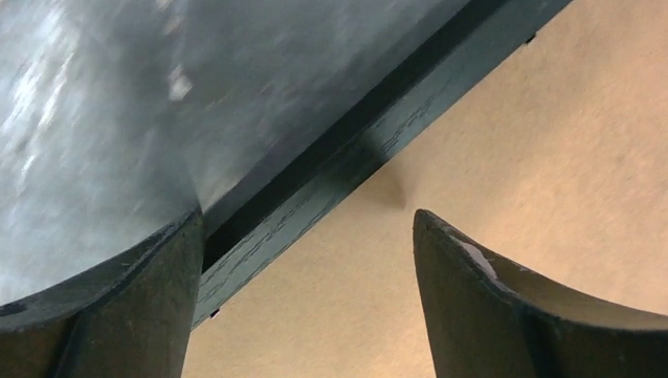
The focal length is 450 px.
Please tell me the depth of the spot at (82, 371) as seen from the camera. (Unit: inches)

2.8

Please compare the spot at (150, 347) and the spot at (610, 67) and say which is nearer to the camera.

spot at (150, 347)

Tell me the distance between the spot at (498, 297) and the spot at (610, 67). (Unit: inches)

4.9

Which would the camera see as farther away: the spot at (298, 213) or the spot at (406, 318)?

spot at (406, 318)

Is it more than 3 inches from the camera to the spot at (136, 108)? Write 1 for yes and 0 for no.

1

